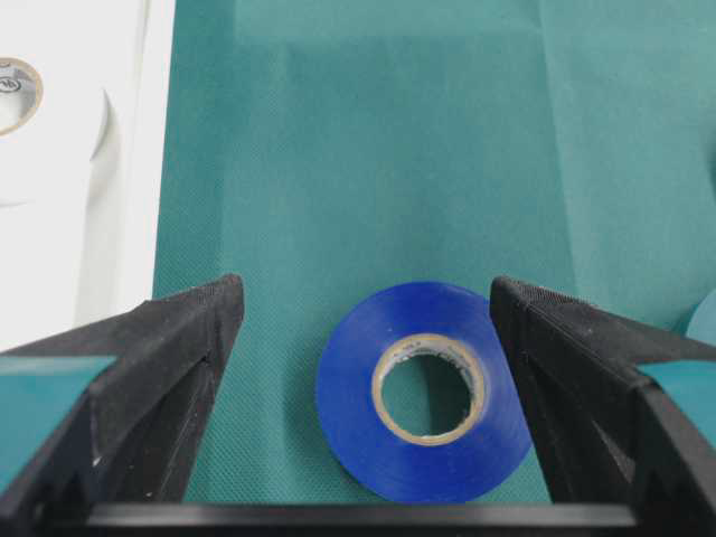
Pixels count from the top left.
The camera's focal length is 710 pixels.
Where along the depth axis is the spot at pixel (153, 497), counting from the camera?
12.3 centimeters.

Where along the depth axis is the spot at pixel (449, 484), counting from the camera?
22.3 centimeters.

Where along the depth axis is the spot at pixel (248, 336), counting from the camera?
26.2 centimeters.

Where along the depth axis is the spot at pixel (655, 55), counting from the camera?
30.2 centimeters.

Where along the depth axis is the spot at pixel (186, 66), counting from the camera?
30.6 centimeters.

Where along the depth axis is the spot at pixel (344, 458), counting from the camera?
22.6 centimeters.

